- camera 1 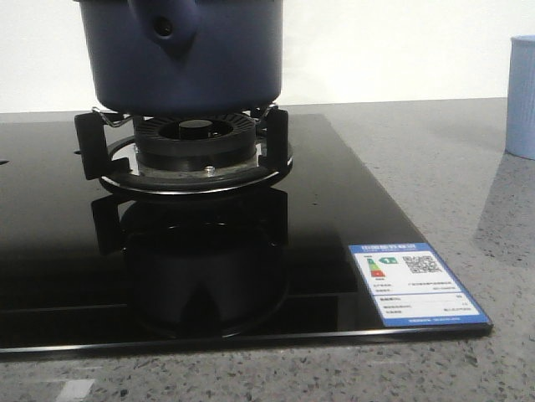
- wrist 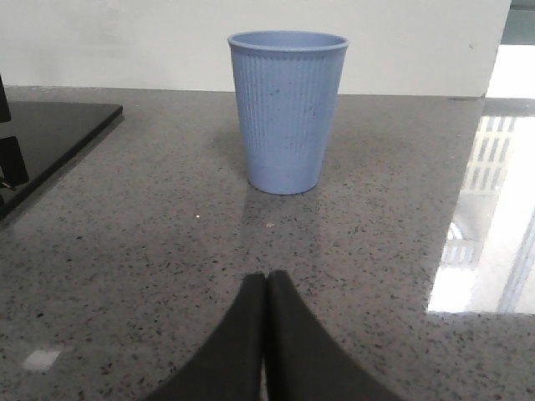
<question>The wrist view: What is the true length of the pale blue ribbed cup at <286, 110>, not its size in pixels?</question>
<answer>around 12.5 cm</answer>
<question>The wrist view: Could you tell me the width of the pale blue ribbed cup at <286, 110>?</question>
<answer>around 6.7 cm</answer>
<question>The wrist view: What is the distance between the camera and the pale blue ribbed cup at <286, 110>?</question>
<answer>around 26.5 cm</answer>
